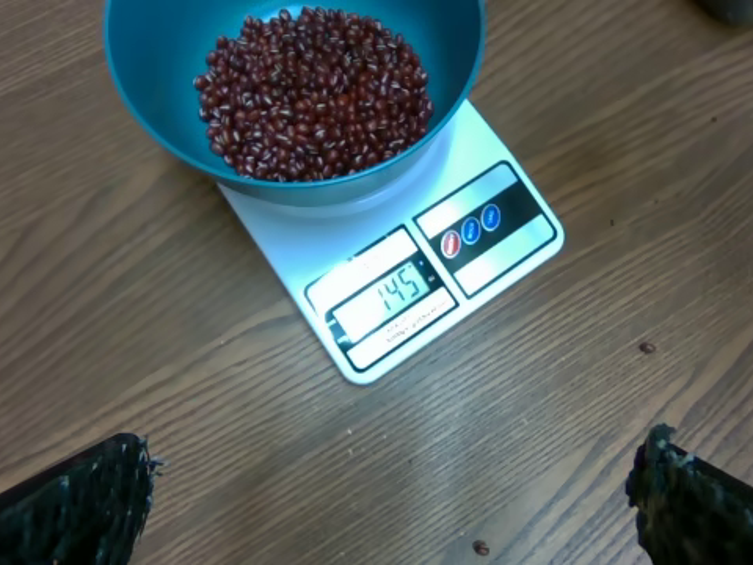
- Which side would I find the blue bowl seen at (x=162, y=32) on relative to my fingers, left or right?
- Left.
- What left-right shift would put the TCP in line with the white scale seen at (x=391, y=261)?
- 0.4 cm left.
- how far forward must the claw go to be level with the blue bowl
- 20.6 cm.
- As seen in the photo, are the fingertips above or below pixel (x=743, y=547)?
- Above.
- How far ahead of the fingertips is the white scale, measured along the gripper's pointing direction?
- 19.0 cm.
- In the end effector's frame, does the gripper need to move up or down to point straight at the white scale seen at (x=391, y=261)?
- Down.
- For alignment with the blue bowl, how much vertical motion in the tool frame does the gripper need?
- 7.4 cm up.
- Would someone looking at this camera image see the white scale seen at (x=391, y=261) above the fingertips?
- Yes.
